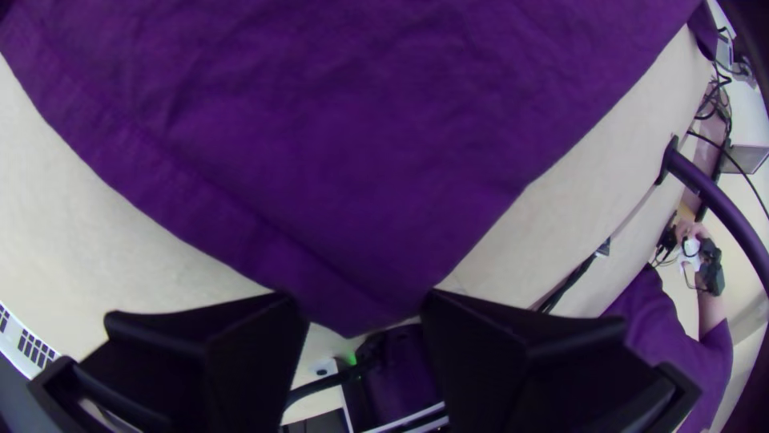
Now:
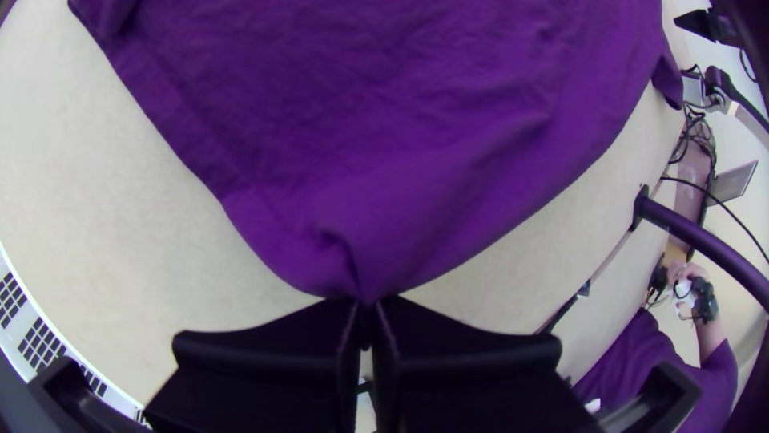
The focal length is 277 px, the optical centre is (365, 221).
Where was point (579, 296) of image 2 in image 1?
[598, 254]
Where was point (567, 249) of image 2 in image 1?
[595, 200]
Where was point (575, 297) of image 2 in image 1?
[594, 256]
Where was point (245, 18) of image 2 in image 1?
out of view
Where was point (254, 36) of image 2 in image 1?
out of view
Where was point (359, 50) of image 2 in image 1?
out of view
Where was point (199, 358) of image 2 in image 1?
on the gripper
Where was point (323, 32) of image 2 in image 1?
out of view
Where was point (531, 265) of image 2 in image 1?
[554, 218]
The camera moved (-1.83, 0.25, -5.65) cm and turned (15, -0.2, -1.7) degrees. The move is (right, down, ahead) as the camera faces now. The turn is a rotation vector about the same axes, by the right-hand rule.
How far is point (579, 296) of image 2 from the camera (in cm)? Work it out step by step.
Same point in image 1: (598, 254)
Lens distortion: too large to triangulate
Depth by eye: about 23.7 cm
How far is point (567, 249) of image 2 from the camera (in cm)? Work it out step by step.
Same point in image 1: (595, 200)
Lens distortion: too large to triangulate
Depth by eye: about 19.9 cm
